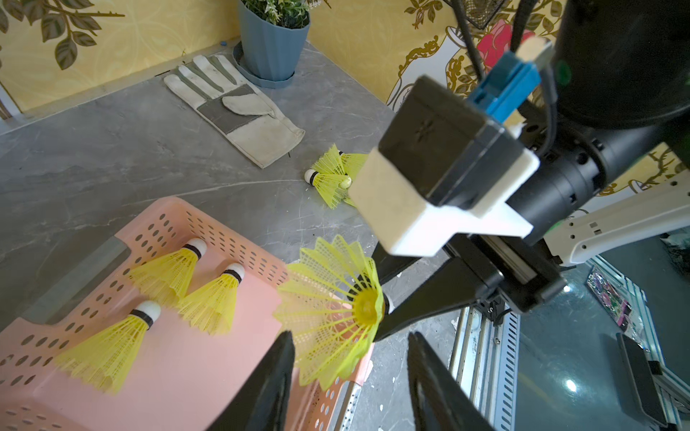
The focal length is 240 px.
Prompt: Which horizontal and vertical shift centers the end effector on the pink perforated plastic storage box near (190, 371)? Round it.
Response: Left by 18cm; down by 19cm.

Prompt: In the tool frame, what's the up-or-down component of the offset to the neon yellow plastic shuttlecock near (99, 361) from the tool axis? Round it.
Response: Down by 13cm.

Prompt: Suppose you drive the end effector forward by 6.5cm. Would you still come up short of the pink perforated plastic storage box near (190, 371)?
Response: Yes.

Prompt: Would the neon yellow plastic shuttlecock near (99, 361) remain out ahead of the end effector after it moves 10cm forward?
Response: No.

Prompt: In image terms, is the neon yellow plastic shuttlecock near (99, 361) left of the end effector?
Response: Yes.

